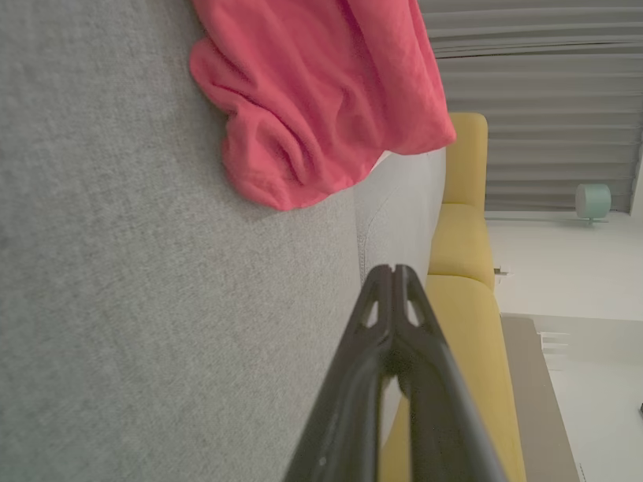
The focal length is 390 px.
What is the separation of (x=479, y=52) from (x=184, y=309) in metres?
3.722

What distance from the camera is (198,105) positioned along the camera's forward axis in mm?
165

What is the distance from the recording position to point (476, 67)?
3215mm

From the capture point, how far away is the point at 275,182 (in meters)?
0.187

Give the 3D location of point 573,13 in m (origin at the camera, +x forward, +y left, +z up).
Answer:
(2.829, -2.045, 1.883)

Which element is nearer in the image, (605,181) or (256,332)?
(256,332)

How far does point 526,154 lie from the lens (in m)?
3.327

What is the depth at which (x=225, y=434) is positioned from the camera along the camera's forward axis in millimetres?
186

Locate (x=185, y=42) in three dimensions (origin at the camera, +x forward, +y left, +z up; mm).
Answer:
(158, 51, 76)

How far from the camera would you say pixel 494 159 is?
3.437 m

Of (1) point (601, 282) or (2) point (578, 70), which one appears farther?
(2) point (578, 70)

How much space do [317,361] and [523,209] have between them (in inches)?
150.16

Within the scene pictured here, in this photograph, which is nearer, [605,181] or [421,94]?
[421,94]

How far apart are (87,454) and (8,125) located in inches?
3.81

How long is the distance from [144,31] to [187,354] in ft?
0.389

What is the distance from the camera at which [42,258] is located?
4.54 inches

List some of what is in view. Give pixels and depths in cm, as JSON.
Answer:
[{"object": "garment", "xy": [317, 63], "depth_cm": 18.1}]

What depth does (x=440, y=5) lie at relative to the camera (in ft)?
10.320
